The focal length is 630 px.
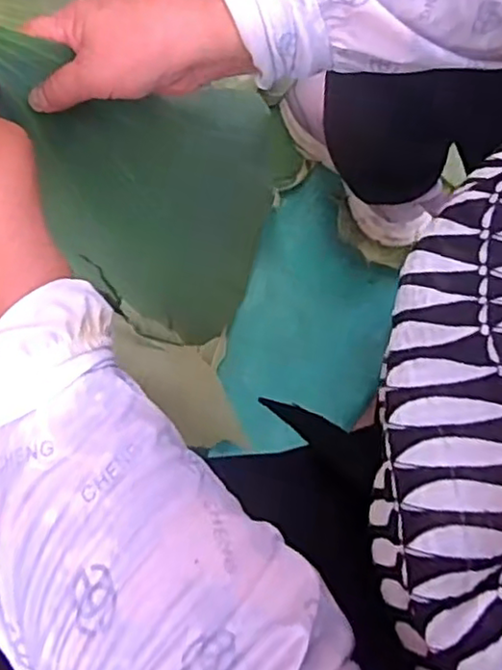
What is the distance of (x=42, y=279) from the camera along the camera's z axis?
23.6 centimetres

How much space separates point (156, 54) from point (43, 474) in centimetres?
19.7

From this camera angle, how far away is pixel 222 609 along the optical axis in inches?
8.72

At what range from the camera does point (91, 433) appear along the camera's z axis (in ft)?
0.745

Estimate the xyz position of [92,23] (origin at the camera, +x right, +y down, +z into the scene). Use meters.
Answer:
(-0.079, -0.157, 0.286)

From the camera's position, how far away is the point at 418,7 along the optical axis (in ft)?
0.962

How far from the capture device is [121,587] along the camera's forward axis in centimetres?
21.3

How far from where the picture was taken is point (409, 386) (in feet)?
0.737

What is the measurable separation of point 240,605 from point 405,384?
86 mm

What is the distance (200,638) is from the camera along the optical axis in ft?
0.705

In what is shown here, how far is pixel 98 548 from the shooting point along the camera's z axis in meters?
0.215

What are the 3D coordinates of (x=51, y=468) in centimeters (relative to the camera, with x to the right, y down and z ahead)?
(-6.9, 4.2, 22.1)

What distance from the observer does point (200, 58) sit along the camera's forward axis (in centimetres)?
29.5

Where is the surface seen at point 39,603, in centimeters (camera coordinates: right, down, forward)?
(-7.0, 8.2, 21.8)
